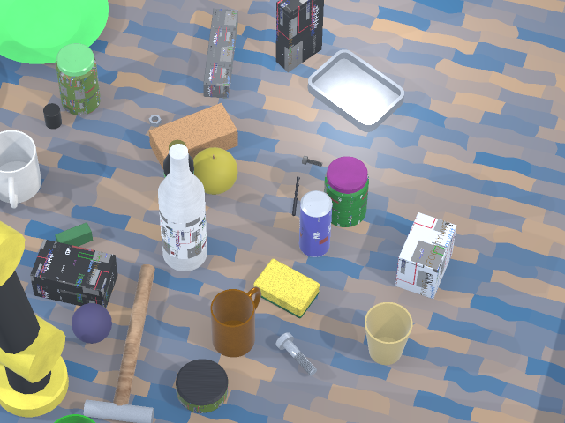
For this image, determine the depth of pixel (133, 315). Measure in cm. 308
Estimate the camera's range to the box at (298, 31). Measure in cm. 331
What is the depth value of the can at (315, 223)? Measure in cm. 308
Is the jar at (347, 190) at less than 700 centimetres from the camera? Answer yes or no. Yes.
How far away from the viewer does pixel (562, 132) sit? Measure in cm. 332
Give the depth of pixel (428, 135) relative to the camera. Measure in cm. 331
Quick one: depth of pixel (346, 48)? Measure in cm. 342
